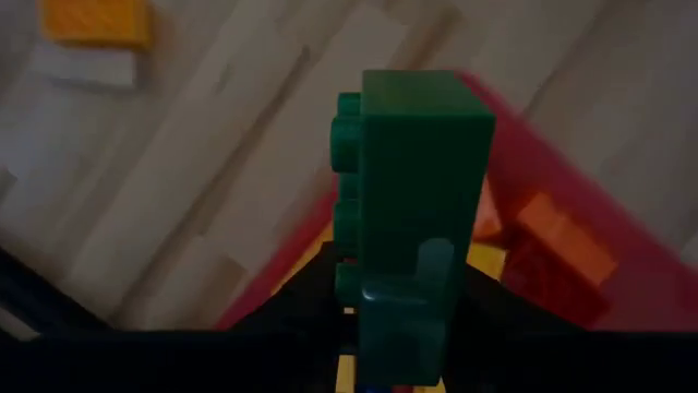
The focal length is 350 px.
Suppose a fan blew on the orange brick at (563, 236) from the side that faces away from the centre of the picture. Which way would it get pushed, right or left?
Left
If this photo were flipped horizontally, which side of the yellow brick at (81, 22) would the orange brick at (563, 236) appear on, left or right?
Left
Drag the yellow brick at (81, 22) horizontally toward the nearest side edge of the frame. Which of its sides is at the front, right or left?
Left
